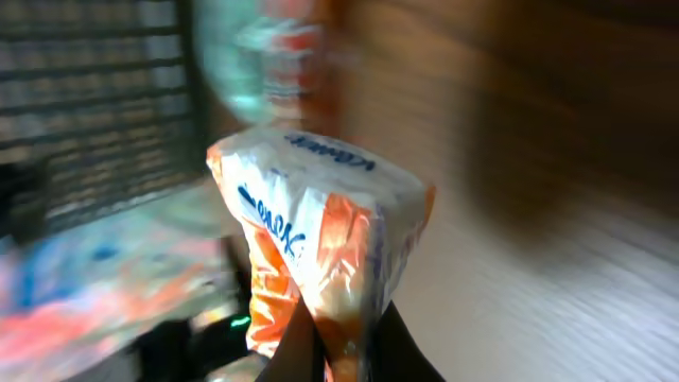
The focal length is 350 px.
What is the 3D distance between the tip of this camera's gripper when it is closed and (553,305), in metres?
0.07

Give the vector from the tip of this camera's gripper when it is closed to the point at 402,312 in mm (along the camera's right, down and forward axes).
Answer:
(38, 35, 102)

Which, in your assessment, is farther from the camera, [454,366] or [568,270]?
[454,366]

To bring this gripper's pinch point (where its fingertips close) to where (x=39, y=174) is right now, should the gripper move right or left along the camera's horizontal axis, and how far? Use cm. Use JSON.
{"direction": "left", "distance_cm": 22.7}

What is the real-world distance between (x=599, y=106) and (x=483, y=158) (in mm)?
42

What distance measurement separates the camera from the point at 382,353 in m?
0.06

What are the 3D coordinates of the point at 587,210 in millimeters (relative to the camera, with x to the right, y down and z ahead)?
(71, 6, 97)

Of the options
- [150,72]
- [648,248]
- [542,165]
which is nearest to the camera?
[648,248]

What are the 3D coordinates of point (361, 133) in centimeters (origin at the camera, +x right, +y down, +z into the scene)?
(1.5, -3.3, 20.4)

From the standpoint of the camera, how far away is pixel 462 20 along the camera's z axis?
0.408ft

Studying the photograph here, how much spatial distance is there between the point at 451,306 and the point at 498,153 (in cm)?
7.6

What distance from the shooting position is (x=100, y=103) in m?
0.40

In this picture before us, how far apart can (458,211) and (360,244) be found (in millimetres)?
92

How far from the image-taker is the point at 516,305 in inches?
4.90

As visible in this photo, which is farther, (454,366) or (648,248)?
(454,366)

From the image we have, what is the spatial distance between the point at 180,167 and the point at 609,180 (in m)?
0.49

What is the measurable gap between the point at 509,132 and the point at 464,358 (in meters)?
0.10

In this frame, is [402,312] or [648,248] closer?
[648,248]

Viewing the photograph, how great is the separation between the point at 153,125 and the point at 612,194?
0.47 m

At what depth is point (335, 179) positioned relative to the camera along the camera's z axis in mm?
71

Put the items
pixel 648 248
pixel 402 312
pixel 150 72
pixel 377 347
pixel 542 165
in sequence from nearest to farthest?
pixel 377 347 < pixel 648 248 < pixel 542 165 < pixel 402 312 < pixel 150 72

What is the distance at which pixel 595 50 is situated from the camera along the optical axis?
0.09 m

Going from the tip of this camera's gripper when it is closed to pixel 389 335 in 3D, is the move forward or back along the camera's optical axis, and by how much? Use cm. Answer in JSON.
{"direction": "back", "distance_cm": 2.9}

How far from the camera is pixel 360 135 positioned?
20.5cm

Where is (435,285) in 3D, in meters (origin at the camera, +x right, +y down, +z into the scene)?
(0.048, 0.046, 0.165)

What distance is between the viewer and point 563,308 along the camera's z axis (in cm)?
10.8

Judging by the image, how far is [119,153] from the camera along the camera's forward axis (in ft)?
1.43
